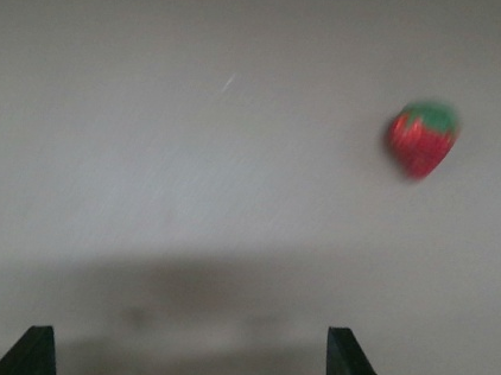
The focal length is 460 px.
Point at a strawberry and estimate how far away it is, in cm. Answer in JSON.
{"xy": [424, 131], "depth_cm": 22.5}
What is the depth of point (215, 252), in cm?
22.1
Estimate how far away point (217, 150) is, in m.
0.228
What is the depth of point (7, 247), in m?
0.214
